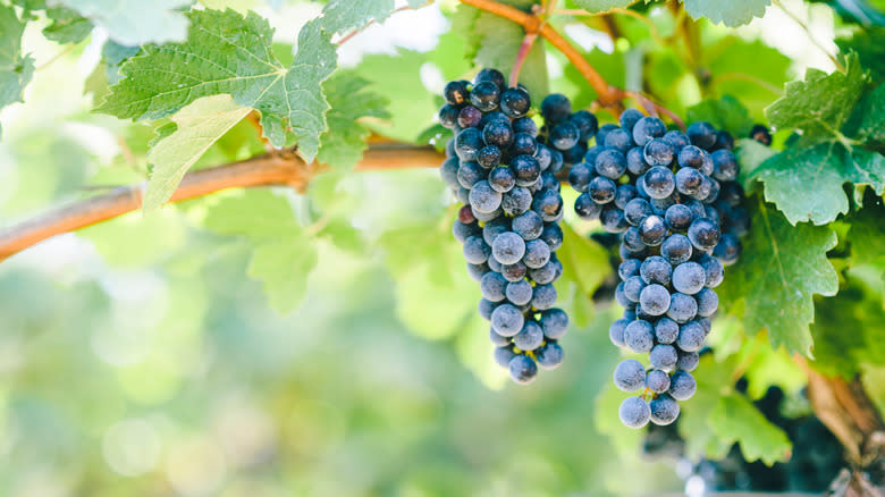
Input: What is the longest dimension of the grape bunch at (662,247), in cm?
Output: 14.9
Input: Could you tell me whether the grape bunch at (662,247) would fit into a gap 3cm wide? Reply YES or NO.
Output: NO
